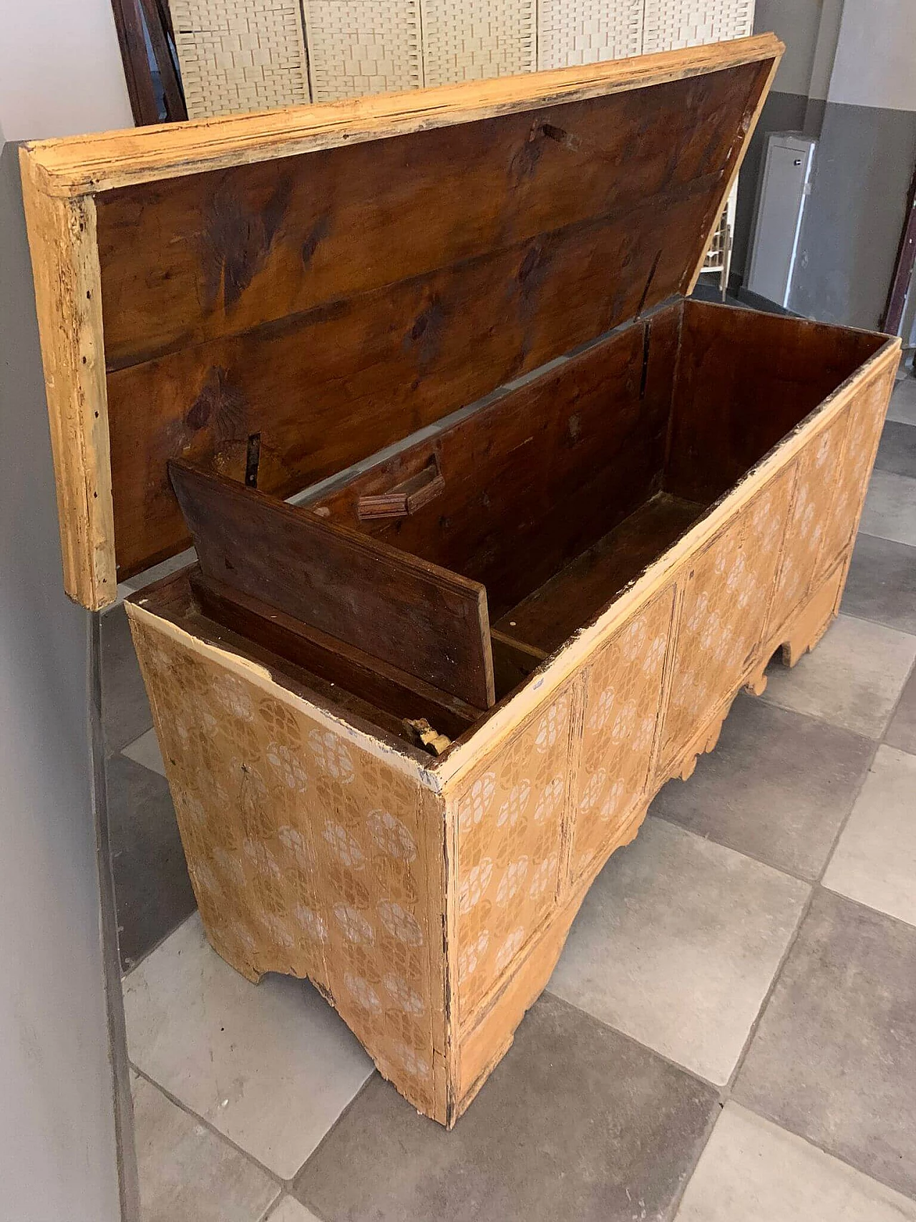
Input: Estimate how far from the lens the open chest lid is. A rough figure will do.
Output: Its depth is about 2.0 m.
